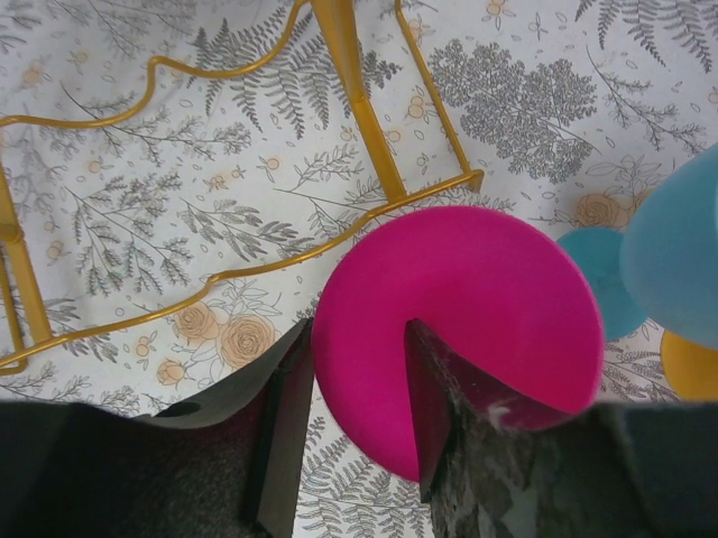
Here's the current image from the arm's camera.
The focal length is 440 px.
How far does the camera sit from the spot at (x=660, y=288)? I need it in cm. No need to be exact. Leave out the unit.
16
Has the spot at (x=344, y=452) got more than 50 centimeters of space between it and the camera?
no
What's nearer the camera in this picture, the spot at (x=111, y=105) or the spot at (x=396, y=377)?
spot at (x=396, y=377)
